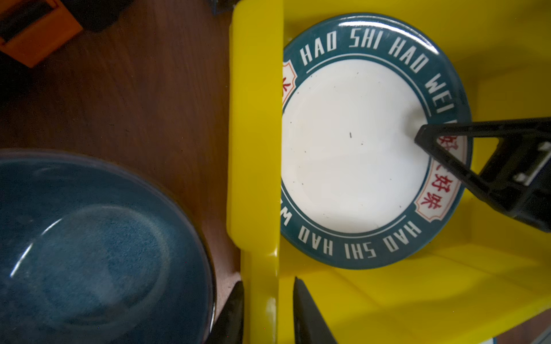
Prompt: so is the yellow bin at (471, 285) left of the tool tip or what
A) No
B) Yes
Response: A) No

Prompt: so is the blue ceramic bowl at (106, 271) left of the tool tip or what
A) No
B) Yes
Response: B) Yes

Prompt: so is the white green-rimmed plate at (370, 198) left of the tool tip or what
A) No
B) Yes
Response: A) No

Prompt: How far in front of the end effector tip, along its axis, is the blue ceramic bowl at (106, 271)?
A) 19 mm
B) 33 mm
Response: B) 33 mm

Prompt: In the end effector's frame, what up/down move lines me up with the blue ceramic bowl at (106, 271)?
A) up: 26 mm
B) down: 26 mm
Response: B) down: 26 mm

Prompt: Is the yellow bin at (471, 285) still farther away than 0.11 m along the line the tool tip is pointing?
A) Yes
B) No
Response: B) No

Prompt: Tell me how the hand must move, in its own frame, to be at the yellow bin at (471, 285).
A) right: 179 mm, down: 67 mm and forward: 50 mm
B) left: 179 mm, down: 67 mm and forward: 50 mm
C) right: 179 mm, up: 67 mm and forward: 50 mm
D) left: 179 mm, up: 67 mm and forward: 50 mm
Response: A) right: 179 mm, down: 67 mm and forward: 50 mm

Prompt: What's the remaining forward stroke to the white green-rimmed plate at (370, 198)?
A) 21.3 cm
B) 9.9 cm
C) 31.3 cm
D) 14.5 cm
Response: B) 9.9 cm

